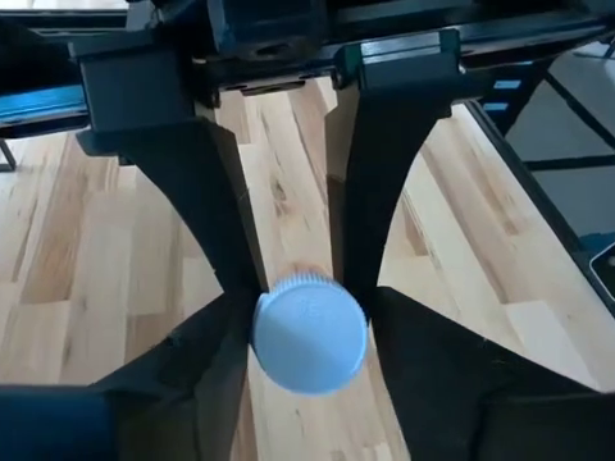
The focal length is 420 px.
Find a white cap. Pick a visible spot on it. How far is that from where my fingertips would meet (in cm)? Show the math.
Where the fingertips would meet: pixel (319, 306), depth ≈ 11.0 cm
White cap: pixel (310, 328), depth ≈ 9.6 cm
Forward = object depth - fingertip depth = 9.6 - 11.0 = -1.4 cm
Right of the fingertips ≈ -0.3 cm
Down from the fingertips ≈ 0.3 cm
Straight-line distance = √(forward² + right² + down²) = √((-1.4)² + (-0.3)² + 0.3²) = 1.5 cm
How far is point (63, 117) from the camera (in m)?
0.100
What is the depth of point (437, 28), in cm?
9.7
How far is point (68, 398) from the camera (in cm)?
3.5
